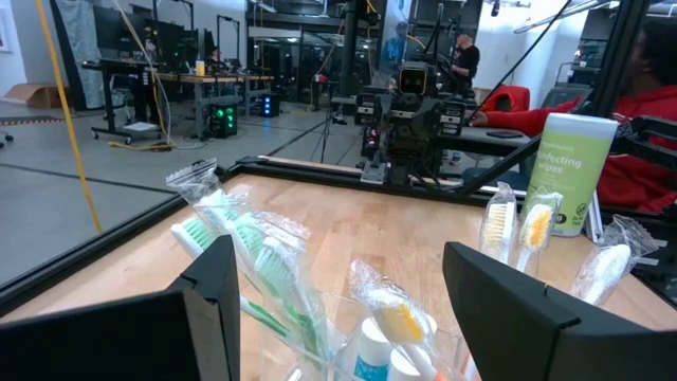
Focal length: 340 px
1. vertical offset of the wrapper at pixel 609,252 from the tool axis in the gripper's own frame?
down: 0.052 m
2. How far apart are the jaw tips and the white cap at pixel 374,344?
0.128 m
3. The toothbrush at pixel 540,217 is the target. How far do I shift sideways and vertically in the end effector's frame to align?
right: 0.124 m, then down: 0.038 m
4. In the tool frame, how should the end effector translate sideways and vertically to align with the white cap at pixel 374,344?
right: 0.011 m, then down: 0.106 m
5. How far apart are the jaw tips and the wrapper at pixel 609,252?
0.191 m
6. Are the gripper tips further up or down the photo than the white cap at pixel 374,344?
up
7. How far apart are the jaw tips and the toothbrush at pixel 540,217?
0.173 m
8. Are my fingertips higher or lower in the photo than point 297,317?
higher
